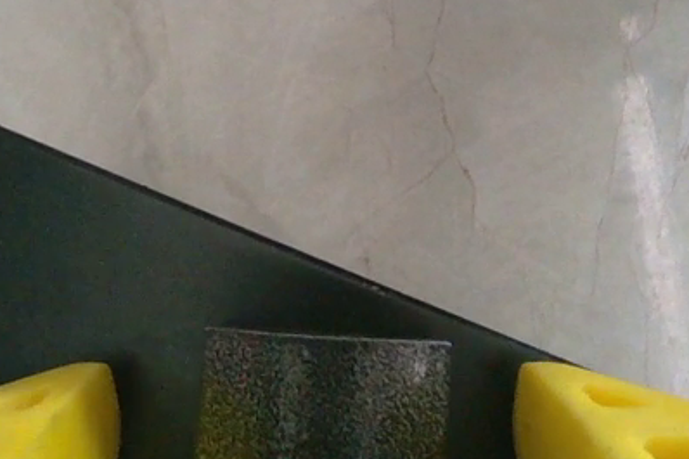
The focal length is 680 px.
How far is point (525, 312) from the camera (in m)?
0.266
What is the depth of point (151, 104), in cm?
28.6
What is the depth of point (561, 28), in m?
0.291
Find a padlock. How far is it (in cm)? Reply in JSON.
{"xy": [321, 437], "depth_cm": 8.1}
